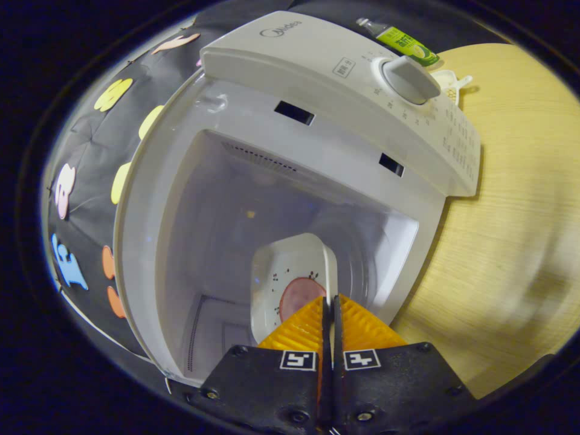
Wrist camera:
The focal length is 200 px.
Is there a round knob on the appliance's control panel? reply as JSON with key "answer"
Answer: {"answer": "yes"}
What's the depth of the spot at pixel (444, 211) in this frame?
Answer: From the viewpoint of this photo, the spot at pixel (444, 211) is 15 centimetres away.
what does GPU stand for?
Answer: Graphics processing unit
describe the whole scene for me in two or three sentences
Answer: A white Midea microwave is seen from its open front, with a pale dish holding a round reddish item at the gripper's fingertips. Light wood-look surface is on the right, along with a bottle with a green label near the top. On the left is a dark surface with colourful cutout shapes on it.
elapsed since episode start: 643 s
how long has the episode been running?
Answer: 643 s
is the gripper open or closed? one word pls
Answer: Closed
